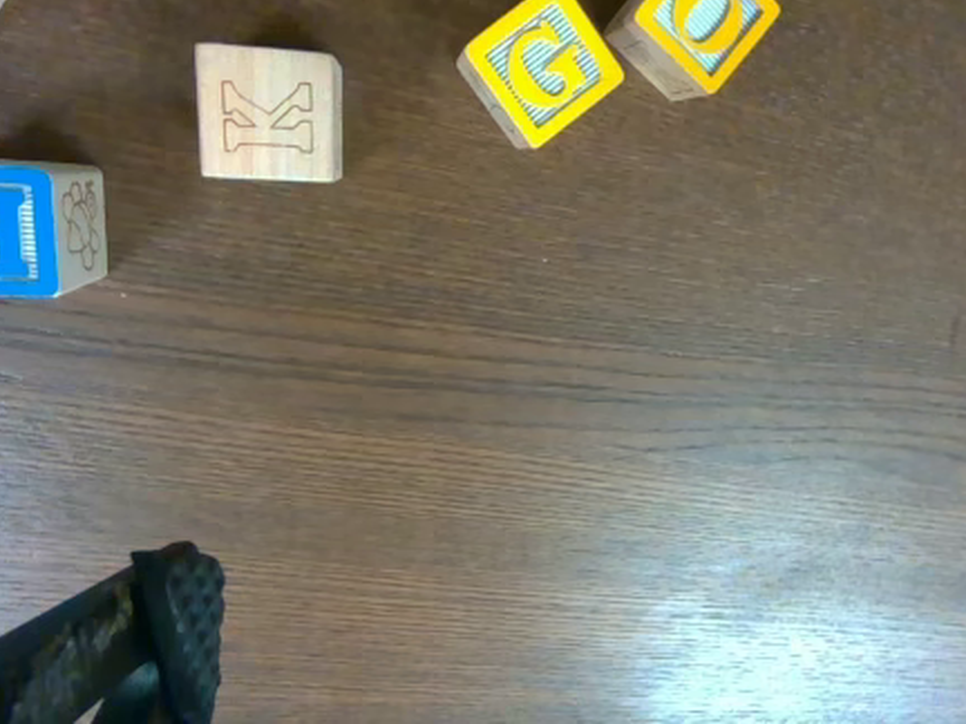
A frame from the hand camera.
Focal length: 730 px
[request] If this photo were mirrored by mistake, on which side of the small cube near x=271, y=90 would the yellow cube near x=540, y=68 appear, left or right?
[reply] left
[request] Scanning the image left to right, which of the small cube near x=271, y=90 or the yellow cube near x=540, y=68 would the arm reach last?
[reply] the yellow cube
